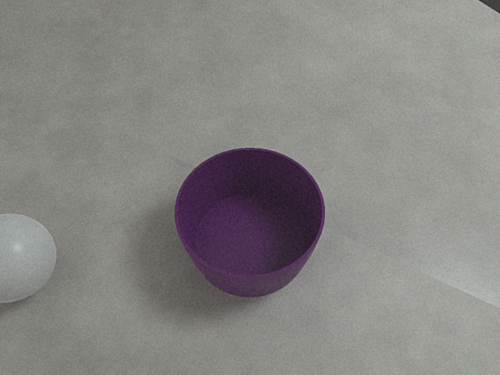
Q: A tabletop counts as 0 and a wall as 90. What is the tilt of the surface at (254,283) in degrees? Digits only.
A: 85
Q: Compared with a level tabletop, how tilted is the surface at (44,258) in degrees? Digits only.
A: 78
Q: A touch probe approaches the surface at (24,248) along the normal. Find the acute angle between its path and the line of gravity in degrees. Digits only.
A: 48
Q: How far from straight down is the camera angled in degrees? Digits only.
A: 33
